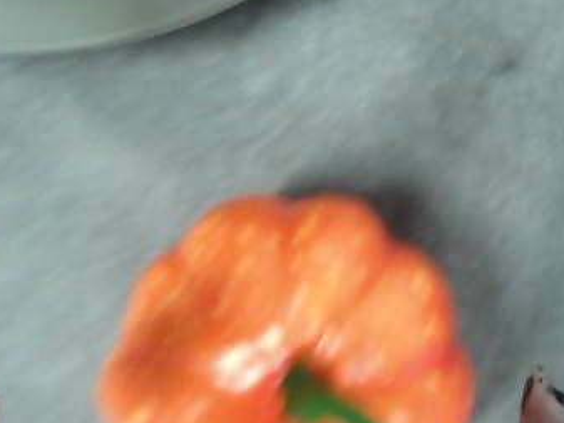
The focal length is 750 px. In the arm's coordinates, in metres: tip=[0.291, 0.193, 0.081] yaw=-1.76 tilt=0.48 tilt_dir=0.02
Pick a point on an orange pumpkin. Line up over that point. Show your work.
Orange pumpkin: at (287, 387)
Going straight down, the gripper lands at: (271, 386)
Error right in the picture ≈ 0.003 m
Error up in the picture ≈ 0.000 m
Picture right, in the arm's axes = (cos(yaw), sin(yaw)) = (cos(-1.76), sin(-1.76)) = (-0.188, -0.982)
Picture up, in the arm's axes = (-sin(yaw), cos(yaw)) = (0.982, -0.188)
Move = error right × picture right + error up × picture up = 0.003 × (-0.188, -0.982) + 0.000 × (0.982, -0.188) = (-0.001, -0.003) m
New position = tip + move = (0.291, 0.193) + (-0.001, -0.003) = (0.290, 0.190) m
Distance to move = √((-0.001)² + (-0.003)²) = 0.003 m
Lined up before the move (within 0.02 m)? 0.003 < 0.02, so yes
